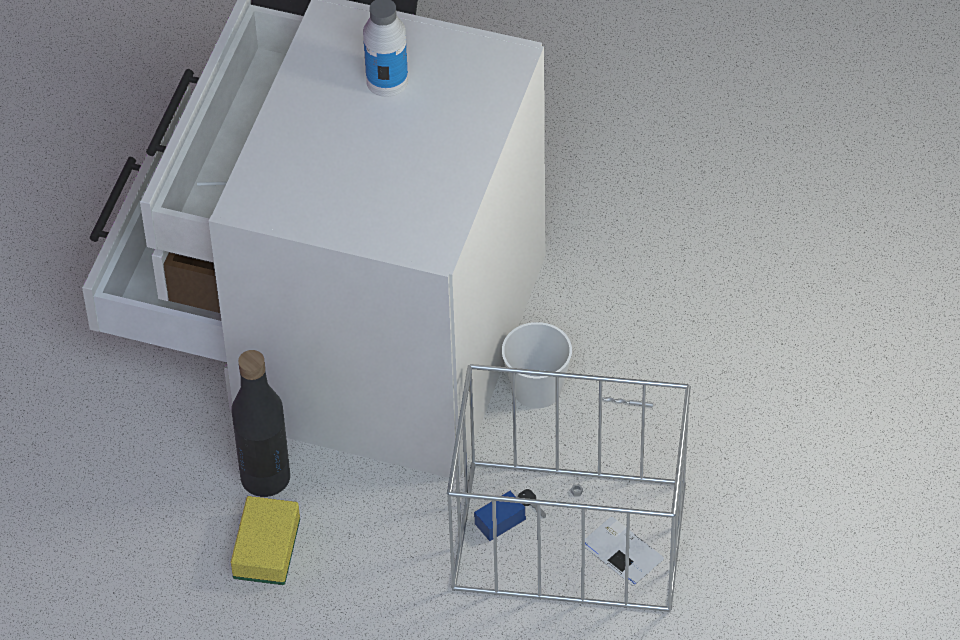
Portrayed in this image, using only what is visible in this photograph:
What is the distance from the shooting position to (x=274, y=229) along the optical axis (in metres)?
3.790

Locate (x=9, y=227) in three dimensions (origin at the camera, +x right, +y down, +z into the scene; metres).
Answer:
(-0.595, -0.117, 4.303)

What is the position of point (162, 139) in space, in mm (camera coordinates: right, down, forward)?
(-386, -220, 4139)

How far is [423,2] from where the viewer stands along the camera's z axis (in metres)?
4.525

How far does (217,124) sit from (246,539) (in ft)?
1.598

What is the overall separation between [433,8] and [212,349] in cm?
71.4

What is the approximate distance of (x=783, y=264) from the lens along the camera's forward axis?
4.243 metres

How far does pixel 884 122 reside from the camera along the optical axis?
438.1 cm

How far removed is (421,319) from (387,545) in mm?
322

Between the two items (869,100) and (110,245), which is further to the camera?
(869,100)

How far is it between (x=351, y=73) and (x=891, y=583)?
86.2cm

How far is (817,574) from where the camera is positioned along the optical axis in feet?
12.997

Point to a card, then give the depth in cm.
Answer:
(615,550), 398.6 cm

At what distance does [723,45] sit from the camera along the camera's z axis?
14.659 feet

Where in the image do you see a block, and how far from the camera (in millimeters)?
[503,516], 3988 millimeters

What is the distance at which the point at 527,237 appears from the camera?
13.507 ft

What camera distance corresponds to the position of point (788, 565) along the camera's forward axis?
397.0cm

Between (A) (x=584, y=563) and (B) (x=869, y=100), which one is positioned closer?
(A) (x=584, y=563)
